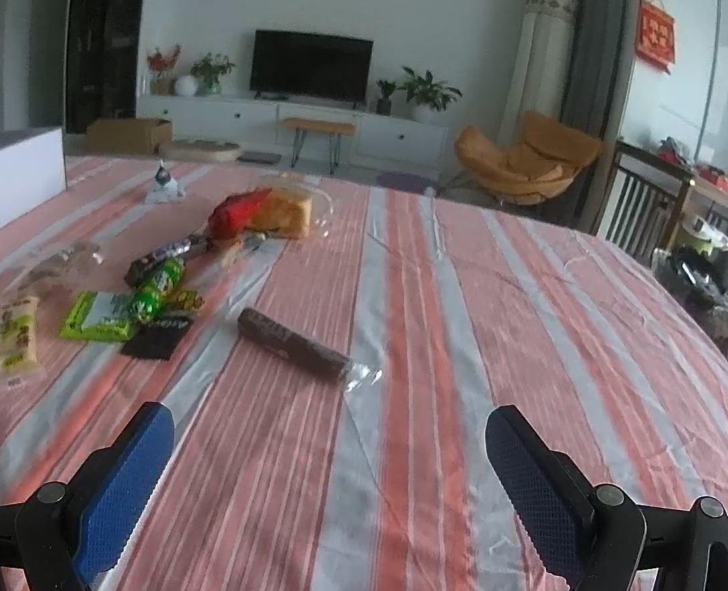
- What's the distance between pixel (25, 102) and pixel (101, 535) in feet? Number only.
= 16.1
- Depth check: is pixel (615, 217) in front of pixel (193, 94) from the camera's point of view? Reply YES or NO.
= YES
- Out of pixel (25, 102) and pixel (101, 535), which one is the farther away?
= pixel (25, 102)
